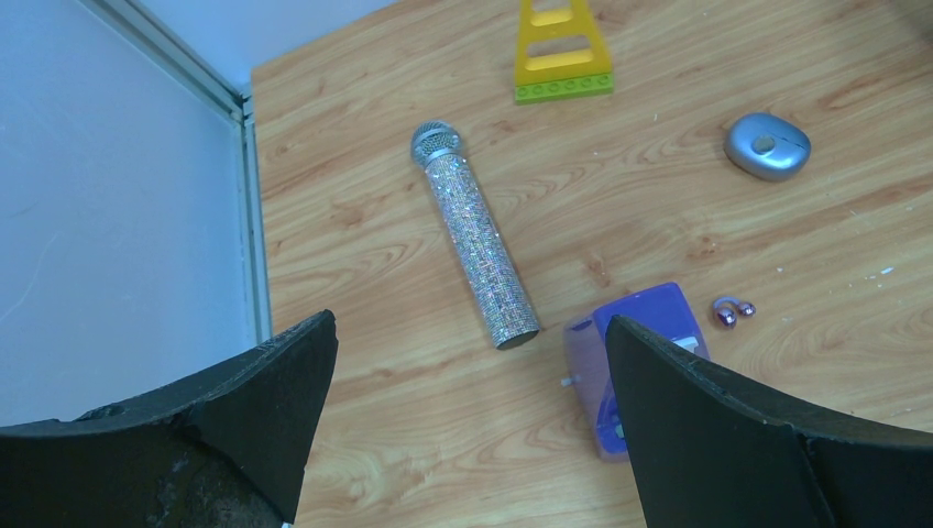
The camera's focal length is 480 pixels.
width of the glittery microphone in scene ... 0.04 m.
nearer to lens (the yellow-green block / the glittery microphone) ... The glittery microphone.
